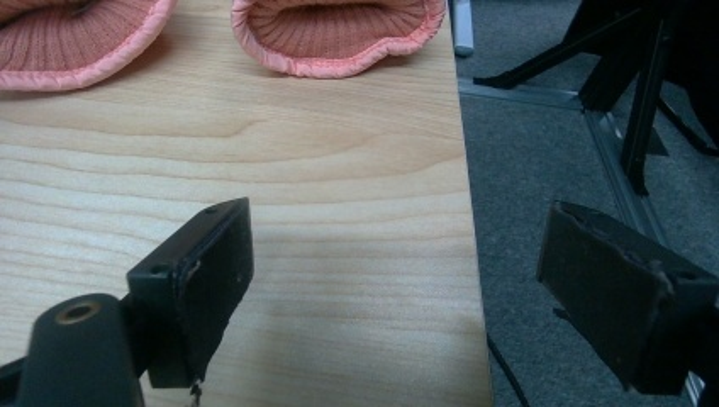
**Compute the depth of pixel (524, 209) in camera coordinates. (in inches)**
35.5 inches.

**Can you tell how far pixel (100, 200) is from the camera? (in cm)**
13.4 centimeters.

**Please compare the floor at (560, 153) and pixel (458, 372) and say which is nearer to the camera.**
Pixel (458, 372).

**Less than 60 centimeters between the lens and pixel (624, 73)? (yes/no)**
No.

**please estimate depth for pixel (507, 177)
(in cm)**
96.0 centimeters.

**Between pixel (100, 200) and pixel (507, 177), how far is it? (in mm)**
960 millimeters.

